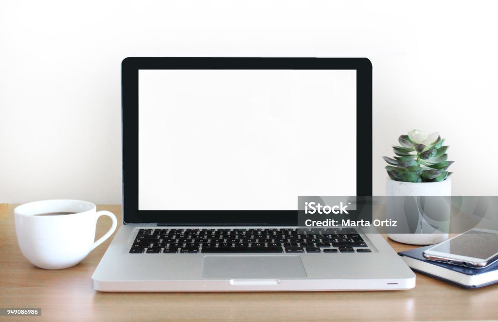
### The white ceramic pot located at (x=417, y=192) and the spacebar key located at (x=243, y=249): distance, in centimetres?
The vector from the white ceramic pot located at (x=417, y=192) to the spacebar key located at (x=243, y=249) has a length of 23.4 centimetres.

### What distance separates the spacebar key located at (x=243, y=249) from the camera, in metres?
The spacebar key located at (x=243, y=249) lies at roughly 0.752 metres from the camera.

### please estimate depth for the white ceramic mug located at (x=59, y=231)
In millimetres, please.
Seen from the camera, the white ceramic mug located at (x=59, y=231) lies at a depth of 698 millimetres.

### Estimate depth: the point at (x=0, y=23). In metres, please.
The estimated depth of the point at (x=0, y=23) from the camera is 0.947 metres.

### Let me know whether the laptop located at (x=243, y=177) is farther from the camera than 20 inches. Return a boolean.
True

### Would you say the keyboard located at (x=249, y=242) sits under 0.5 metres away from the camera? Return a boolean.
False

